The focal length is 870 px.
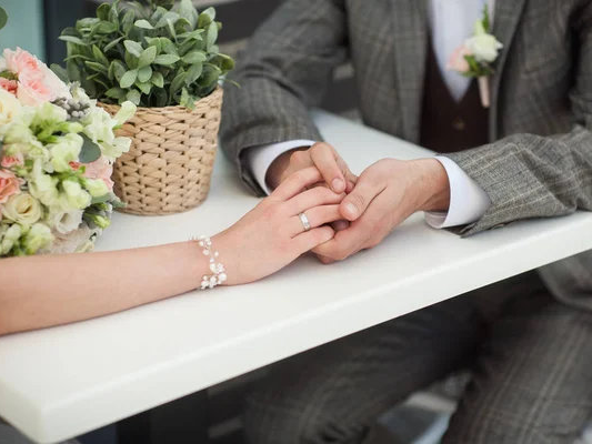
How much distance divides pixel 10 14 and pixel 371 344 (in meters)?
0.89

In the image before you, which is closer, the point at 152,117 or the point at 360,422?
the point at 152,117

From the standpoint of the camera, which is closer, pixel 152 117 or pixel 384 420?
pixel 152 117

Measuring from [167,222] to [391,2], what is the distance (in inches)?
27.0

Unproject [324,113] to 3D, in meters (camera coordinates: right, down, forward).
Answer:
(0.06, -0.21, 1.70)

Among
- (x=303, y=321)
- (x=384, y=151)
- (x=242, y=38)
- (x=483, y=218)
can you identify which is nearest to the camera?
(x=303, y=321)

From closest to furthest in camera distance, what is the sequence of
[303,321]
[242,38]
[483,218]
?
[303,321], [483,218], [242,38]

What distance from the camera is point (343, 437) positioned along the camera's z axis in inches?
62.5

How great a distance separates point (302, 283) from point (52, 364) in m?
0.32

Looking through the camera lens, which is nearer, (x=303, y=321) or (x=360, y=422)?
(x=303, y=321)

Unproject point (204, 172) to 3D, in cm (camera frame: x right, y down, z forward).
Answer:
(-13, -7, 124)

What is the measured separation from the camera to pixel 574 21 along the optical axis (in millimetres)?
1469

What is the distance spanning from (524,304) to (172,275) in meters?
0.85

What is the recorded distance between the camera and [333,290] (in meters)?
1.03

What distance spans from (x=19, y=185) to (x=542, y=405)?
94 centimetres

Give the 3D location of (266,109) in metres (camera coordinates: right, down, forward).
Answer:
(-0.05, -0.19, 1.45)

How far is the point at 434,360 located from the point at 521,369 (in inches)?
8.4

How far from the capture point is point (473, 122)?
169 centimetres

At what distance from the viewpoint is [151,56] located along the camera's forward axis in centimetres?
110

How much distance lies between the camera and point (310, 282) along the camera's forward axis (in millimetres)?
1058

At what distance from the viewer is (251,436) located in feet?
5.36

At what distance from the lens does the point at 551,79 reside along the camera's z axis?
1.51m

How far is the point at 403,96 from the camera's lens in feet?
5.45
